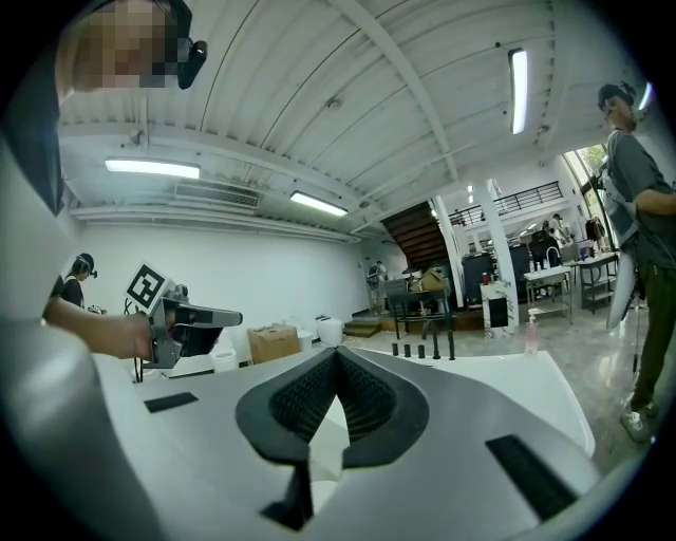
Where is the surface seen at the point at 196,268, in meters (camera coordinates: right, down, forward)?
(-2.308, 0.008, 2.168)

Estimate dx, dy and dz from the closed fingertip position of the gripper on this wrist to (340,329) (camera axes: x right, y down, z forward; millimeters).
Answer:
(126, 1314, 3343)

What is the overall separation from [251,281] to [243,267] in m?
0.304

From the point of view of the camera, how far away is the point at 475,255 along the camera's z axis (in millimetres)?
2462

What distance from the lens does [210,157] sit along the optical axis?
1.503 m

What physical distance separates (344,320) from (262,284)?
2.395 meters

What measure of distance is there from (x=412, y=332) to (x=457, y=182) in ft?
10.432

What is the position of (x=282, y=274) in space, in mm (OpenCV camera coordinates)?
(-1125, 122, 3297)

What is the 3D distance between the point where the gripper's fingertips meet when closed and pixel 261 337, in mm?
2436

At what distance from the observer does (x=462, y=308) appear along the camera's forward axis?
2641mm

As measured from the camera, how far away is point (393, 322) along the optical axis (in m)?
3.416

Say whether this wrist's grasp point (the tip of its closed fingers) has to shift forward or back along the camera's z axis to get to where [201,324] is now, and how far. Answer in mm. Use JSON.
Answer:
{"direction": "forward", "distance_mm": 86}

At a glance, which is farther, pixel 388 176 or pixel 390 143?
pixel 388 176

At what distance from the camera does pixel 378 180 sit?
2.690 metres

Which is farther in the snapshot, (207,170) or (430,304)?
(430,304)

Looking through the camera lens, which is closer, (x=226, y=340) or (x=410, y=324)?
(x=226, y=340)

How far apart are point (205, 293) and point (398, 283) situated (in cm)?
385.1

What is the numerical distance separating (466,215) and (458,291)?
5.846ft

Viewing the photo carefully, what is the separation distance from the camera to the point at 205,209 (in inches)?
80.40

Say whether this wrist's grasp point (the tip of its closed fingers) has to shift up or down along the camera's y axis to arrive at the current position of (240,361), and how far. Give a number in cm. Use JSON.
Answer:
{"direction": "down", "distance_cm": 158.7}

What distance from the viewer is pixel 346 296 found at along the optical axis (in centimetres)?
450.4

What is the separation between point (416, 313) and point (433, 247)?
6.794ft

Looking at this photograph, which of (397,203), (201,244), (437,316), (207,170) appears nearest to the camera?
(207,170)

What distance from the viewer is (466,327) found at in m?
2.343

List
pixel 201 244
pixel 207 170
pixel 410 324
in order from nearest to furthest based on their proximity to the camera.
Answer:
1. pixel 207 170
2. pixel 201 244
3. pixel 410 324

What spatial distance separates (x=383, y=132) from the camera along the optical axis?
1664 millimetres

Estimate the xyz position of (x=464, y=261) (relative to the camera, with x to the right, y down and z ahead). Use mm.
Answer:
(2590, -140, 2689)
